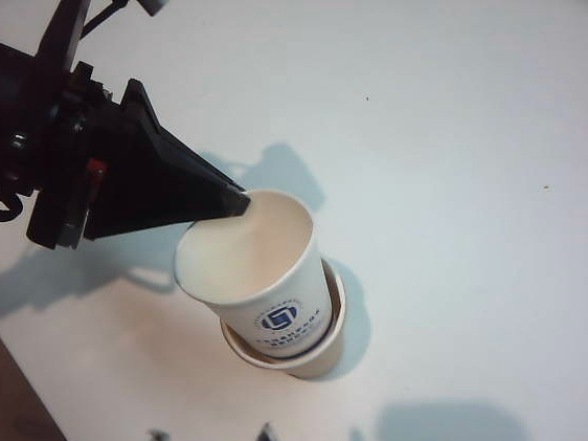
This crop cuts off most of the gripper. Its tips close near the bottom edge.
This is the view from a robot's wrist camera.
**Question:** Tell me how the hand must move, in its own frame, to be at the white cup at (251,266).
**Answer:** 0.2 centimeters right, 6.1 centimeters down, 15.3 centimeters forward.

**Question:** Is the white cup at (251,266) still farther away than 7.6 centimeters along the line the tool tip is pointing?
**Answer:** Yes.

